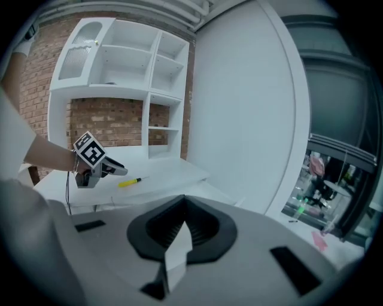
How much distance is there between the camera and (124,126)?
2.293 ft

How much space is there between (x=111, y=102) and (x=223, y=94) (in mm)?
974

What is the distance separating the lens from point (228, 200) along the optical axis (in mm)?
388

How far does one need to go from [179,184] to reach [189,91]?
1091mm

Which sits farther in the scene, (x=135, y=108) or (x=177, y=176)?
(x=135, y=108)

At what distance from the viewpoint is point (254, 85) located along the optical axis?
471mm

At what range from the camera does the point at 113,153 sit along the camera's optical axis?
648mm

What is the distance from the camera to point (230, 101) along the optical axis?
647 millimetres

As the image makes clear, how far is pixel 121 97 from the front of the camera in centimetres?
56.5

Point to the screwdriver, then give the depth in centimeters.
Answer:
(130, 182), 34.7 centimeters

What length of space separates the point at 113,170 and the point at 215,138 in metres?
0.78

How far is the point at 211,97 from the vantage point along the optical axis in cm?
78.7

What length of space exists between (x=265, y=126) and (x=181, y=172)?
2.026 feet

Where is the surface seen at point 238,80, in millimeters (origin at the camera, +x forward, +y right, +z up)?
(549, 398, 572)

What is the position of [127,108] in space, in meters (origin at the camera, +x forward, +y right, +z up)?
(0.674, -0.546, 0.389)

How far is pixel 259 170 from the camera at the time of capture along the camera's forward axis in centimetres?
52.6

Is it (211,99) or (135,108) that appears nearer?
(135,108)

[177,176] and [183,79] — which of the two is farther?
[183,79]
